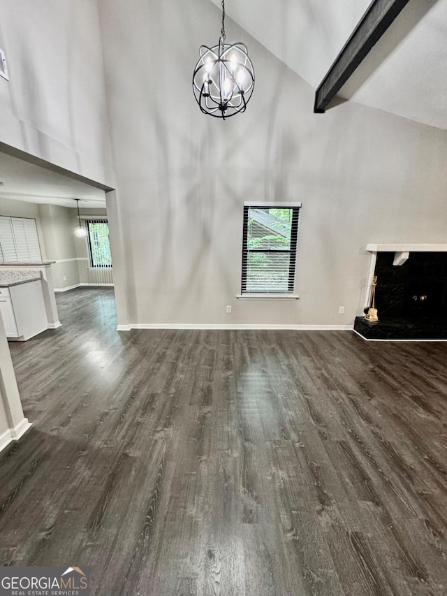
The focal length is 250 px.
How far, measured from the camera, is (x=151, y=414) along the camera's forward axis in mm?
2203

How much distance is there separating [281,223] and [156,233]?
2.00 metres

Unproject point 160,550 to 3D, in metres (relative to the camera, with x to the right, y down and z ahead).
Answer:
(-0.32, 1.28, 1.24)

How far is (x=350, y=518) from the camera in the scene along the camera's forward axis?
140 centimetres

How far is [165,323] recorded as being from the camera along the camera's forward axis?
424 centimetres

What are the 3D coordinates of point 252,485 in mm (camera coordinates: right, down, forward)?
(186, 1205, 1572)

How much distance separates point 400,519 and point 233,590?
3.29ft

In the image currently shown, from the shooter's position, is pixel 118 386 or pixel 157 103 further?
pixel 157 103

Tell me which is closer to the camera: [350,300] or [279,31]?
[279,31]

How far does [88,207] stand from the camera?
7.35 meters

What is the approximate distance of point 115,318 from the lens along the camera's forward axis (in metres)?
4.82

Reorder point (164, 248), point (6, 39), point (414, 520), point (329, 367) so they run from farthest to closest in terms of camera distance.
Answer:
point (164, 248) > point (329, 367) > point (6, 39) > point (414, 520)

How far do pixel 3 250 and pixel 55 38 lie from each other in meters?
4.88

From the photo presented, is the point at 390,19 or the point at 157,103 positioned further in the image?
the point at 157,103

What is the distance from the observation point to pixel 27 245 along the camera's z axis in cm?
637

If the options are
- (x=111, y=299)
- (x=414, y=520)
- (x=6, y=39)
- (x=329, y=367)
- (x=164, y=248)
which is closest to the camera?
(x=414, y=520)

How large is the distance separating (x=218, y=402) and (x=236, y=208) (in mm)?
2814

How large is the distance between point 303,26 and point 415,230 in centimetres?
311

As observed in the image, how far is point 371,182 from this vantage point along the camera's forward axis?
12.1ft

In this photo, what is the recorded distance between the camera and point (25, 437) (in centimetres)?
195

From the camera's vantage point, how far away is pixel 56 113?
2.47m

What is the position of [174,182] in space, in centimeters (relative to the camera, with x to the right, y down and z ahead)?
(-74, -176, 373)

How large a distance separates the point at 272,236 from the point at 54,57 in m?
3.21
